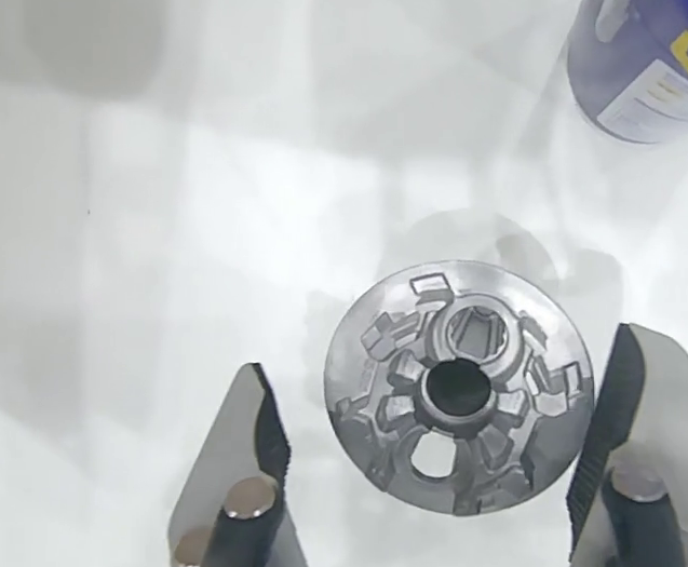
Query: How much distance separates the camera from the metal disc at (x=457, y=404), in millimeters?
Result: about 108 mm
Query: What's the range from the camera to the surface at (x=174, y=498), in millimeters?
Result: about 212 mm
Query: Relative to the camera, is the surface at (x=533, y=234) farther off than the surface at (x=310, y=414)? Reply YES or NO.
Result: NO
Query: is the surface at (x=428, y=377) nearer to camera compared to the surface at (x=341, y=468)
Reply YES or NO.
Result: YES
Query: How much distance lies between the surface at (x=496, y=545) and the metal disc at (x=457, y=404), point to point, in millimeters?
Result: about 102 mm
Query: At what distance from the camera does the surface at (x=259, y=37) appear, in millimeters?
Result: about 169 mm
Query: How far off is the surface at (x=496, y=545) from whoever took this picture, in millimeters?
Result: about 176 mm
